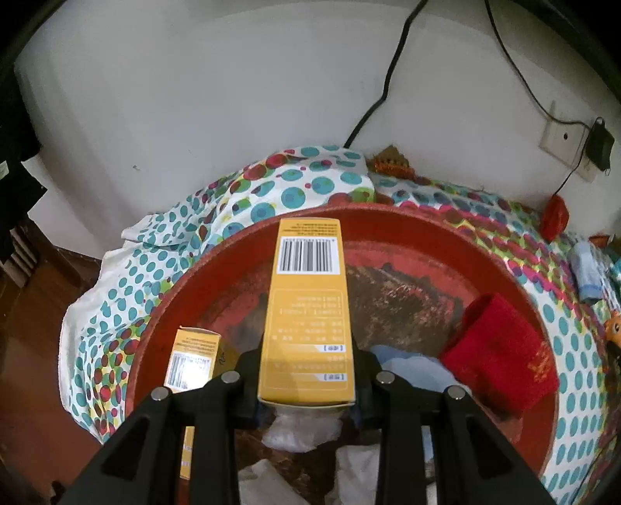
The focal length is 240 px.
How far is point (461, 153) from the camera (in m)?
0.253
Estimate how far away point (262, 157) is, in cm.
34.2
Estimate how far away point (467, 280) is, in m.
0.190
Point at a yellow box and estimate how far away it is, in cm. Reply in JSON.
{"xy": [307, 358], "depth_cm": 7.3}
